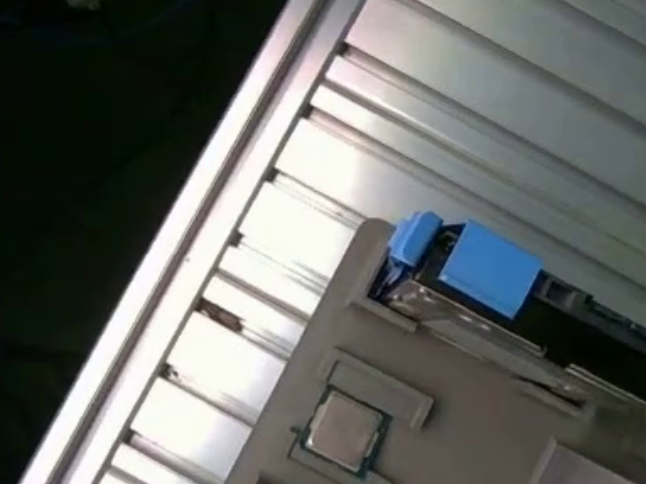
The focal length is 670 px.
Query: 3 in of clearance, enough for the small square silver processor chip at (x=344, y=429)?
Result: yes
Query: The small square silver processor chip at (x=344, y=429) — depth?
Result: 34.1 cm
